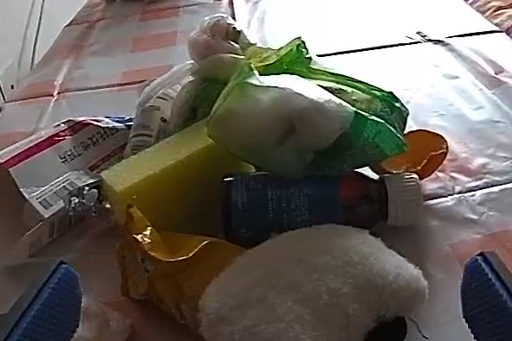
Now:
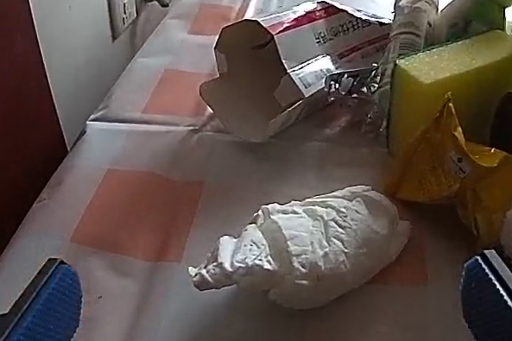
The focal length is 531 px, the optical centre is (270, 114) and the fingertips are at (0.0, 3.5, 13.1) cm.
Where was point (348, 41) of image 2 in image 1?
[100, 151]
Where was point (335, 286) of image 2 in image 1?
out of view
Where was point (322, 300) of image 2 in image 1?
out of view
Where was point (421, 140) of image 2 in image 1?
[124, 244]
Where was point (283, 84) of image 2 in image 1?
[27, 209]
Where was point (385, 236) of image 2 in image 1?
[93, 339]
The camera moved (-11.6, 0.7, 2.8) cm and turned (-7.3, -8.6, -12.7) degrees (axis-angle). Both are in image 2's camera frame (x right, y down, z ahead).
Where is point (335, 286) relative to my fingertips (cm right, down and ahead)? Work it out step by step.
Match in image 1: out of view, so can't triangulate
Depth by eye ≈ 20.0 cm
Right of the camera ≈ 2.5 cm
Down from the camera ≈ 6.7 cm
From the fingertips = (right, down, depth) - fingertips = (2.5, 6.7, 20.0) - (0.0, 3.5, 13.1) = (2.5, 3.2, 6.9) cm
Between the fingers? no
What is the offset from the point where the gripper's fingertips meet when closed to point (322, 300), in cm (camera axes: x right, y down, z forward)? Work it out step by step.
Match in image 1: out of view, so can't triangulate
Depth by eye ≈ 20.2 cm
Right of the camera ≈ 2.1 cm
Down from the camera ≈ 7.4 cm
From the fingertips = (right, down, depth) - fingertips = (2.1, 7.4, 20.2) - (0.0, 3.5, 13.1) = (2.1, 3.9, 7.1) cm
Between the fingers? no
